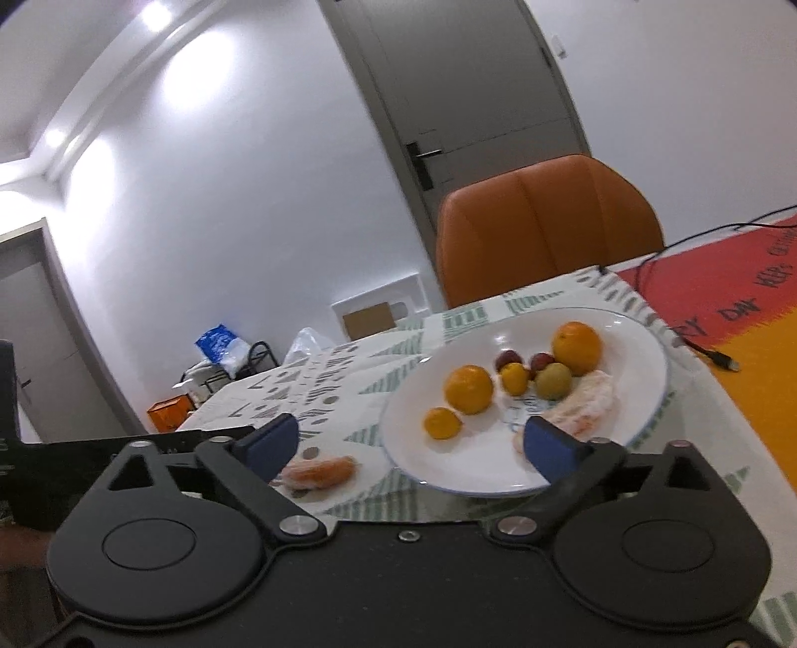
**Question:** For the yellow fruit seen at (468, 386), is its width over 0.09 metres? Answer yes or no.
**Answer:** no

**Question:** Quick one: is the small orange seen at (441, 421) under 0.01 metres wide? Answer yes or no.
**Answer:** no

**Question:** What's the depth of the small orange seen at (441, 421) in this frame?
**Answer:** 26.5 centimetres

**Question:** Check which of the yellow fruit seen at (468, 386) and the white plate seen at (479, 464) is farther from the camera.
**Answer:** the yellow fruit

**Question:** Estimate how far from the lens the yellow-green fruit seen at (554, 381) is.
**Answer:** 25.2 centimetres

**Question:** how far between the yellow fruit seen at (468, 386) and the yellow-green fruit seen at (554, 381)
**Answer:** 6.4 centimetres

